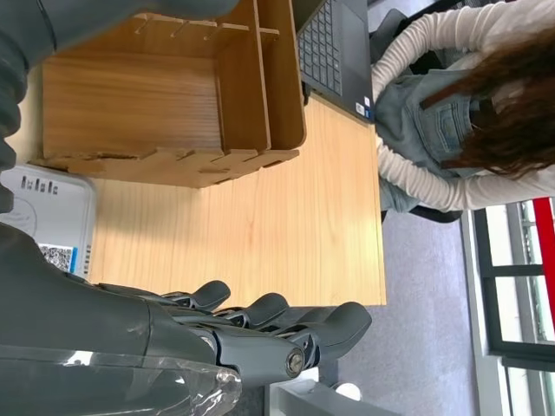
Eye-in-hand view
- Estimate how far from the lens the point at (449, 121) is. Roughly is fine.
- 82 cm.
- which is deeper the point at (355, 373) or the point at (355, 214)
- The point at (355, 373).
- Tell me if the point at (496, 39) is nearer to the camera than 200 cm.
- Yes.
